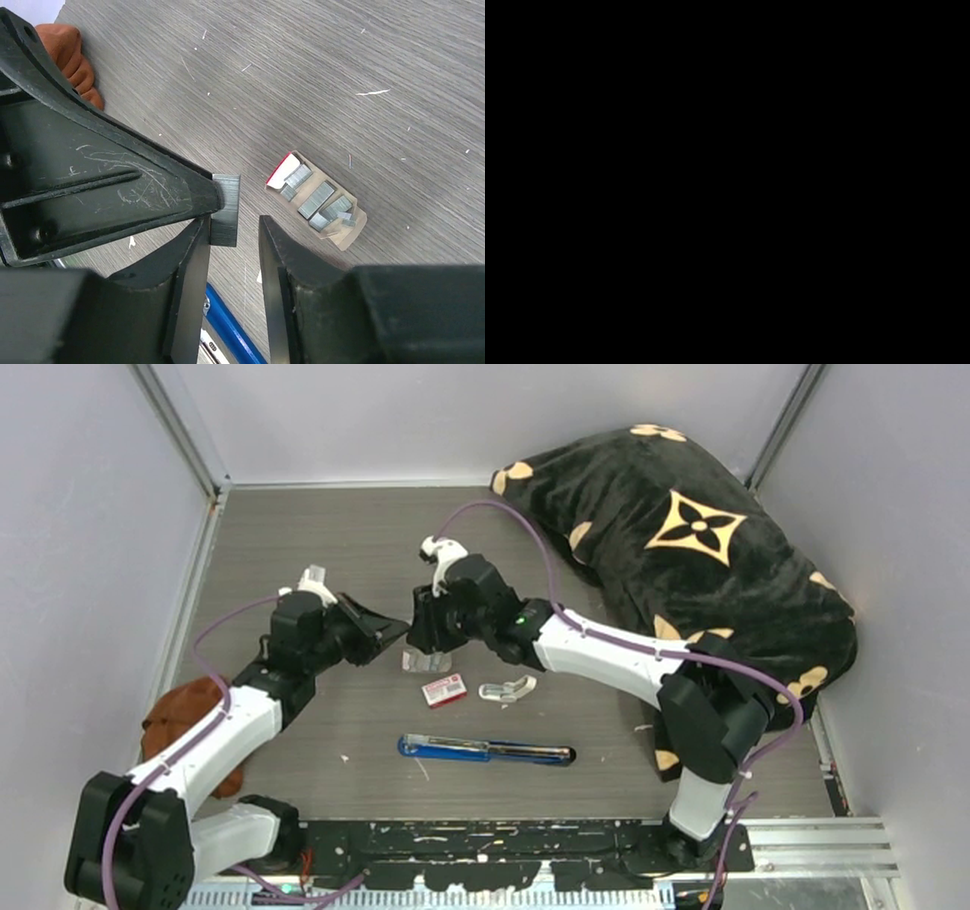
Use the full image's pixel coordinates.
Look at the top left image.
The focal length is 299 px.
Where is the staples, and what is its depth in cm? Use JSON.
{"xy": [226, 209], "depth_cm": 13.7}
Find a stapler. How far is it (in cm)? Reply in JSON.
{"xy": [228, 327], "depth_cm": 28.0}
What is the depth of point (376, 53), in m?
0.249
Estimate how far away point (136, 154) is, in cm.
12.0
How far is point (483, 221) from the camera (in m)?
0.213
